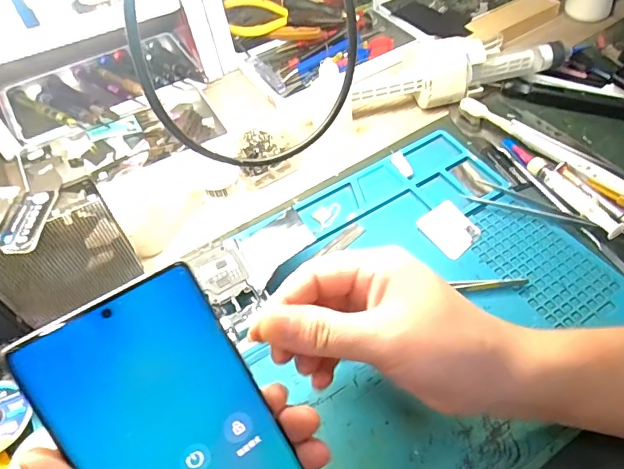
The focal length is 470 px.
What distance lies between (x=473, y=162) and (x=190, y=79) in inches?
11.42

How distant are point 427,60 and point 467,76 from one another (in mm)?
40

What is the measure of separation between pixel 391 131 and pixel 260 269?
19.4 centimetres

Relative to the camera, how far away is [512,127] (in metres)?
0.419

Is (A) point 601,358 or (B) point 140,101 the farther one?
(B) point 140,101

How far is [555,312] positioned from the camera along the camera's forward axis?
310mm

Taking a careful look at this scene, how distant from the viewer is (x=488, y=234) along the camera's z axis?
357mm

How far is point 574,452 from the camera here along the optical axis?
0.839 feet

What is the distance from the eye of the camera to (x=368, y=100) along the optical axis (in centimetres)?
43.7

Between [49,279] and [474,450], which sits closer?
[474,450]

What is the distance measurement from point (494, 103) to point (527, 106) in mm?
33

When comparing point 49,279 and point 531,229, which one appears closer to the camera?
point 49,279

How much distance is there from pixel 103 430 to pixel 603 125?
438 millimetres

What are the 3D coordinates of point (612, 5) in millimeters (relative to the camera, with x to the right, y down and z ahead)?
(347, -265, 525)

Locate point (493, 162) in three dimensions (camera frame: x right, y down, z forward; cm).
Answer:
(15.8, -6.3, 40.1)

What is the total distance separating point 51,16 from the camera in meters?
0.423

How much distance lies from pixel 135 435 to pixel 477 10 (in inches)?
22.19

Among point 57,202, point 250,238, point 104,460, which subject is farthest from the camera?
point 250,238

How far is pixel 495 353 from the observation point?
8.27 inches

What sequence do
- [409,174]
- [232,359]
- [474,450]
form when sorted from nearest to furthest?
1. [232,359]
2. [474,450]
3. [409,174]

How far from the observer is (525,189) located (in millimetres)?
382

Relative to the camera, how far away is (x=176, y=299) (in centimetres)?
20.1

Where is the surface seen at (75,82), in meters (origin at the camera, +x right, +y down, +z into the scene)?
(-0.255, -0.164, 0.532)
